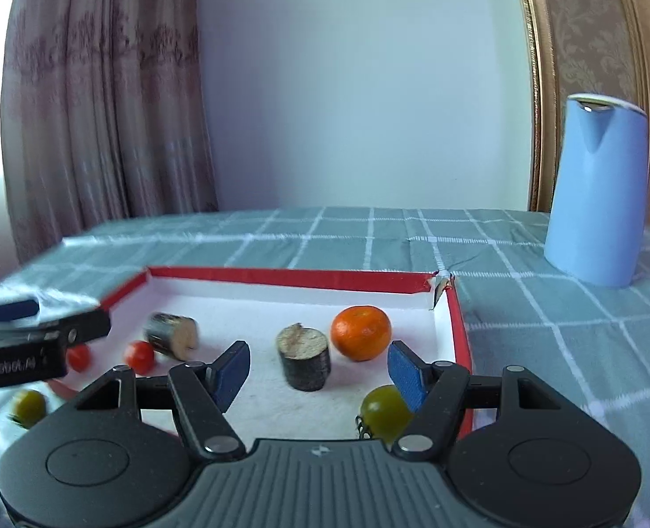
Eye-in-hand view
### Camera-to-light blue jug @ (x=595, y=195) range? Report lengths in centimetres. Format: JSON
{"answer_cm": 28.1}

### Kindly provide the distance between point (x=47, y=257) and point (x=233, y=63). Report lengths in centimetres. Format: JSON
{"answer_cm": 98.8}

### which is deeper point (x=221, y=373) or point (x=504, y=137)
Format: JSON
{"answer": "point (x=504, y=137)"}

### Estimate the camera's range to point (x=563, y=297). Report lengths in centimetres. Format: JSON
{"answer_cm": 28.6}

